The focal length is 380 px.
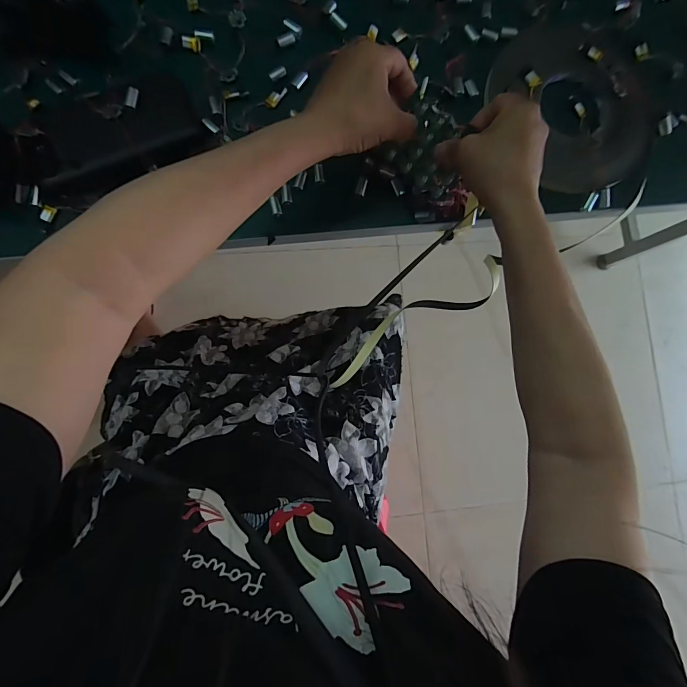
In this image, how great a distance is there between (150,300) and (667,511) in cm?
152.9

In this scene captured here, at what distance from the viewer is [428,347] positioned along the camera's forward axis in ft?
3.54

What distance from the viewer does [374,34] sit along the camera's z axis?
0.41 m

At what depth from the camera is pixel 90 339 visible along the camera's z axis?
20.6 centimetres

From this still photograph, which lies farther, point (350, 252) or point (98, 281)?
point (350, 252)

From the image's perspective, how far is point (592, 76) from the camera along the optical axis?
42.5cm

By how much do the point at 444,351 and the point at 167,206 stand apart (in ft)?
3.02

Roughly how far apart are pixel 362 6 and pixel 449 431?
0.93 m

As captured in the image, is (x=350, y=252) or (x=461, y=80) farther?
(x=350, y=252)

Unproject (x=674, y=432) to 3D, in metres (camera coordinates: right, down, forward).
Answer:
(0.980, 0.265, 1.129)

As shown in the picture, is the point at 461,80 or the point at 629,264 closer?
the point at 461,80

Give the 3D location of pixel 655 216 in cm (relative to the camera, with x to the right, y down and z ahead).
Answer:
(82.9, -33.8, 101.3)

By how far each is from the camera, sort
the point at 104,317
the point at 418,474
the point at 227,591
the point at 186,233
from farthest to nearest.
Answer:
the point at 418,474 > the point at 186,233 > the point at 104,317 > the point at 227,591

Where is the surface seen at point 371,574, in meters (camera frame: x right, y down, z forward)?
(0.016, 0.131, 0.215)

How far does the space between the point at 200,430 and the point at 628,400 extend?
132.2 centimetres

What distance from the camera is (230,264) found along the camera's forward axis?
1086mm

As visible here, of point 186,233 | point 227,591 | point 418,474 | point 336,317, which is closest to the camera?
point 227,591

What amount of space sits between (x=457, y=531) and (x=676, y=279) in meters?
1.00

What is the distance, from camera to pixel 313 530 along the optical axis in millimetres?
248

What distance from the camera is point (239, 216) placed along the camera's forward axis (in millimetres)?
272

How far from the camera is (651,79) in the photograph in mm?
433

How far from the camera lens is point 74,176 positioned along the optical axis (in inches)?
13.75

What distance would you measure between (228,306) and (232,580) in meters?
0.98
